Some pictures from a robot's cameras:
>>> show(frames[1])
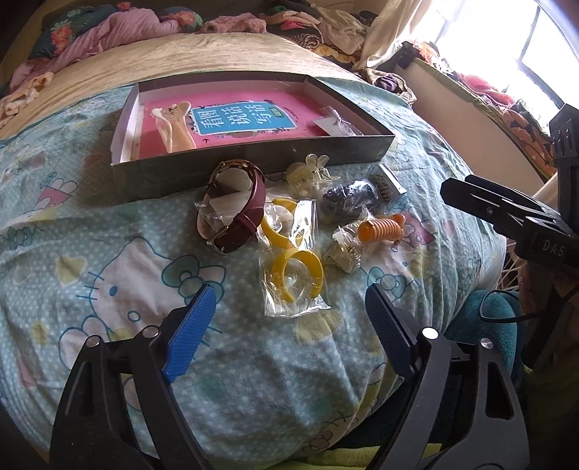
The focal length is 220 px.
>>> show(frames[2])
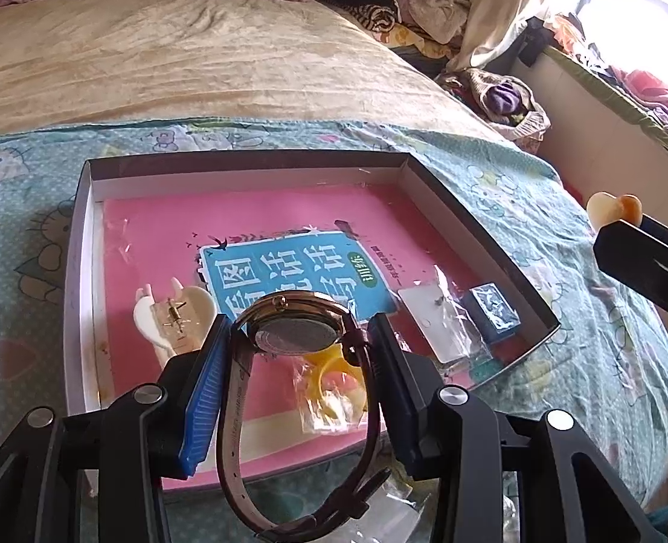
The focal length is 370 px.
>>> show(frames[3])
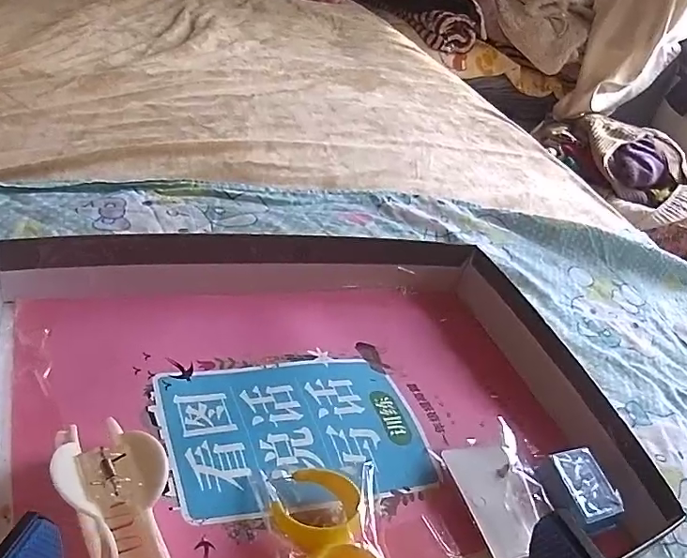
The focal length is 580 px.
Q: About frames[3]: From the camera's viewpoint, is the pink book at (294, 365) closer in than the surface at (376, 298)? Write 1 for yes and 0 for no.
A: 1
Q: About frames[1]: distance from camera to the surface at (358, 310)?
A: About 148 millimetres
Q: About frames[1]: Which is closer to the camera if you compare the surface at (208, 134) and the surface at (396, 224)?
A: The surface at (396, 224)
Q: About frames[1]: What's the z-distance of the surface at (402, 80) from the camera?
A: About 1231 millimetres
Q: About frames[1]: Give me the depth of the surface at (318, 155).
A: About 206 millimetres
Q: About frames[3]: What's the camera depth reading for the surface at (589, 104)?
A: About 1578 millimetres
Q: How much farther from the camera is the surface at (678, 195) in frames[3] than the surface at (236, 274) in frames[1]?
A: 1251 millimetres
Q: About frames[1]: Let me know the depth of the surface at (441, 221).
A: About 222 millimetres
